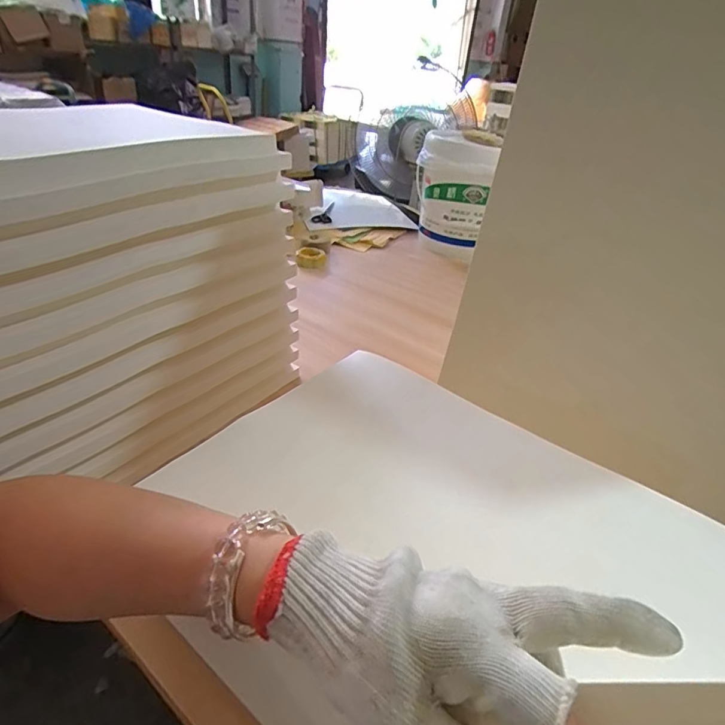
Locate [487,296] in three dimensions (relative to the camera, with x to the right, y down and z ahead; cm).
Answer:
(15.2, -8.0, 56.9)

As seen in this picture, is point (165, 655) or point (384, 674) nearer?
point (384, 674)

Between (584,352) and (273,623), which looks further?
(584,352)

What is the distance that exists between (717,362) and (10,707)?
4.533ft

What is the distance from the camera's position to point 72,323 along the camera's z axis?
15.83 inches

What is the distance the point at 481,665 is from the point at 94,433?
0.415m

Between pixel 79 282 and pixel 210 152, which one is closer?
pixel 79 282

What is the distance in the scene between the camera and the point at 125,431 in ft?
1.585

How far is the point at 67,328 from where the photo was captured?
15.77 inches

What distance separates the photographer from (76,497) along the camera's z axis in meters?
0.262

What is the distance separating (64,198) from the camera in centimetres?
36.0

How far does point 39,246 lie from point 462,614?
382mm

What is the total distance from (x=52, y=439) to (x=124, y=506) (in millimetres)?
229

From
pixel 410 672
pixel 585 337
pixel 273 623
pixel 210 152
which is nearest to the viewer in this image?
pixel 410 672

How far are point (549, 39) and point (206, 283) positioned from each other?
39.6 centimetres

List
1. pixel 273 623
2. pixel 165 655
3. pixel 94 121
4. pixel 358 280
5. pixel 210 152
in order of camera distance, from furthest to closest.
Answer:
1. pixel 358 280
2. pixel 94 121
3. pixel 210 152
4. pixel 165 655
5. pixel 273 623

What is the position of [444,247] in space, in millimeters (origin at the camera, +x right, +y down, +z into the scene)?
(204, -287, 1173)

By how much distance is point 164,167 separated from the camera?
16.68 inches

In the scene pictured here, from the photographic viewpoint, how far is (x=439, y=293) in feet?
3.384

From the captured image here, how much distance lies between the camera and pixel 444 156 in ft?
3.411

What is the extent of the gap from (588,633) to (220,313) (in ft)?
1.480

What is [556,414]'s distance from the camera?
22.36 inches

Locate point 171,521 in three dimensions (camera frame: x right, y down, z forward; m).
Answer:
(-0.101, 0.084, 0.248)
